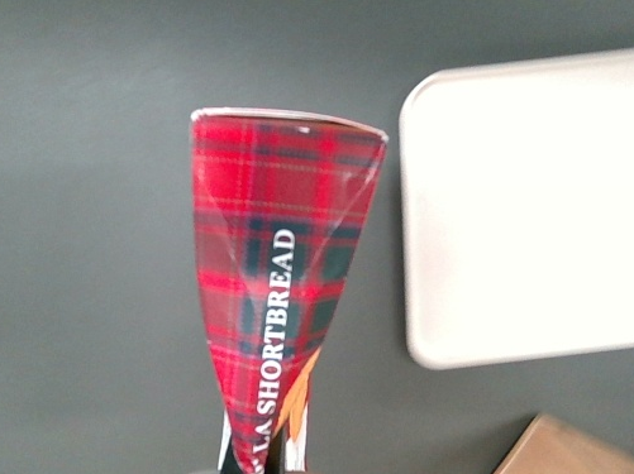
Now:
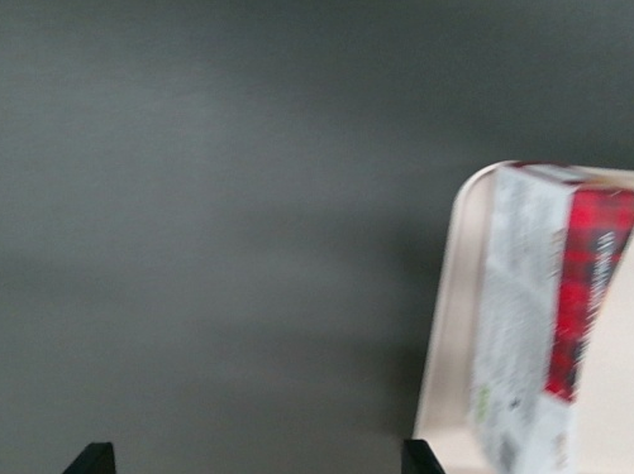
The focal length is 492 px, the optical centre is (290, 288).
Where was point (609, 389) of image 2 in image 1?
[579, 257]
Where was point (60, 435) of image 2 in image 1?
[113, 382]
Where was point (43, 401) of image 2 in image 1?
[94, 355]
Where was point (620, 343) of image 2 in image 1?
[581, 213]
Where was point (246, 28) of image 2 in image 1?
out of view
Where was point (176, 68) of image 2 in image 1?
[147, 45]
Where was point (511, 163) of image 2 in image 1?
[450, 69]
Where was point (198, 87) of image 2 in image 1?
[168, 58]
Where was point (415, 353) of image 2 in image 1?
[400, 255]
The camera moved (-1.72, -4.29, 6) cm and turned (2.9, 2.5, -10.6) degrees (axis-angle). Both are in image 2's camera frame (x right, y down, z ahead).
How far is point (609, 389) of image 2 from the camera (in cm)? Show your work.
Same point in image 1: (579, 257)
Lens distortion: small
Corrected for the turn = (579, 257) rotated by (-2.9, -2.5, 10.6) degrees = (550, 333)
Shift in x = 550 - 609 = -59 px
Pixels from centre = 550 - 290 = 260 px
Depth = (focal length * move right - pixels from centre * move ahead) / shift = (492 * (-1.72) - 260 * 6) / (-59) = (-846.24 - 1560) / (-59) = -2406.24 / (-59) = 40.8 cm
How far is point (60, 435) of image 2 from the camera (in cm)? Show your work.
Same point in image 1: (113, 382)
Lens distortion: small
Corrected for the turn = (113, 382) rotated by (-2.9, -2.5, 10.6) degrees = (70, 373)
Shift in y = 373 - 435 = -62 px
Pixels from centre = 373 - 288 = 85 px
Depth = (focal length * move down - pixels from centre * move ahead) / shift = (492 * (-4.29) - 85 * 6) / (-62) = (-2110.68 - 510) / (-62) = -2620.68 / (-62) = 42.3 cm
